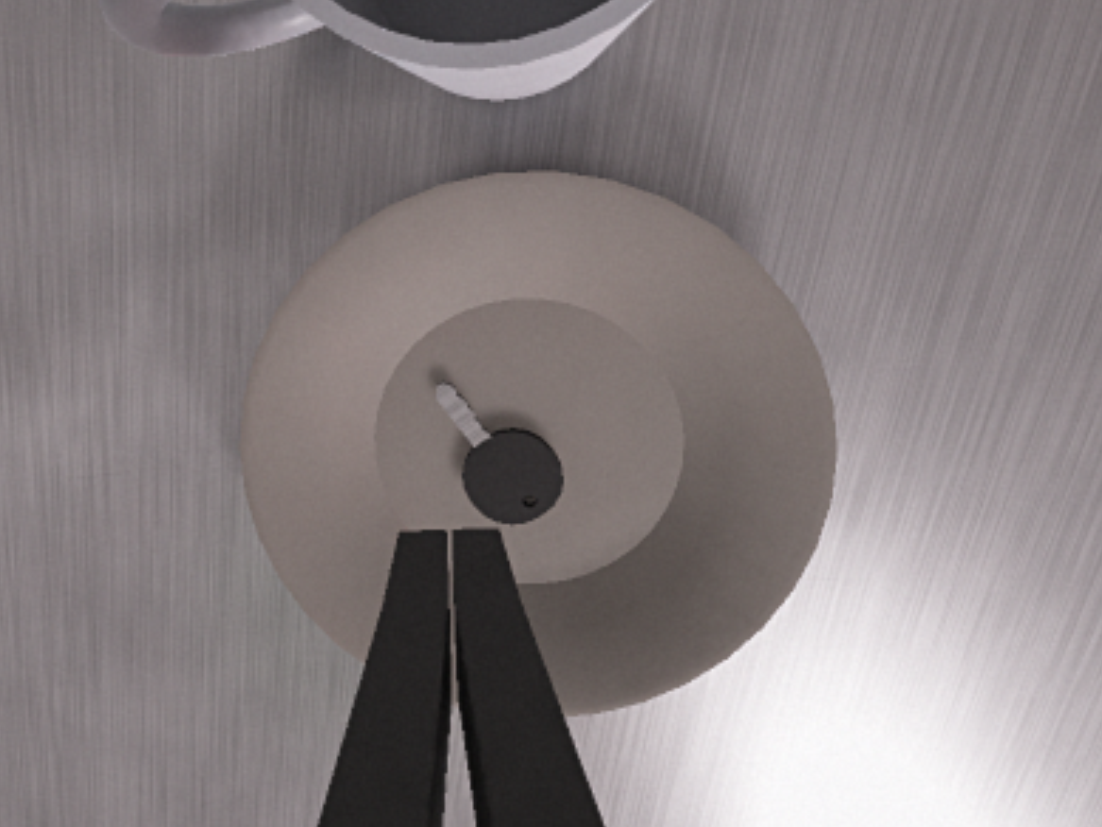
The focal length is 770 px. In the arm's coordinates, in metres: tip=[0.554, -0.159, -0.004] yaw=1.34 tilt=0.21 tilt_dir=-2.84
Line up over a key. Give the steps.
Key: at (502, 465)
Spot straight below the gripper: (476, 421)
Gap right in the picture ≈ 0.007 m
Gap up in the picture ≈ -0.013 m
Picture right, in the arm's axes = (cos(yaw), sin(yaw)) = (cos(1.34), sin(1.34)) = (0.229, 0.973)
Picture up, in the arm's axes = (-sin(yaw), cos(yaw)) = (-0.973, 0.229)
Move = gap right * picture right + gap up * picture up = 0.007 * (0.229, 0.973) + (-0.013) * (-0.973, 0.229) = (0.014, 0.004) m
Goal = tip + move = (0.554, -0.159) + (0.014, 0.004) = (0.568, -0.155) m
Distance to move = sqrt(0.014^2 + 0.004^2) = 0.015 m
Already lined up (within 0.02 m)? 0.015 < 0.02, so yes
